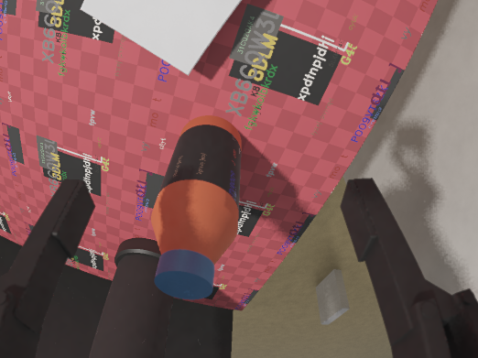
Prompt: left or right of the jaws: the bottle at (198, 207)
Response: Left

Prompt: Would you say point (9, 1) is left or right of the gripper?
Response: Left

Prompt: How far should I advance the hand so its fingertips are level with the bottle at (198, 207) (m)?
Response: 0.027 m

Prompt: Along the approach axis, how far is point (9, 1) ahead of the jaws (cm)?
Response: 13.5 cm

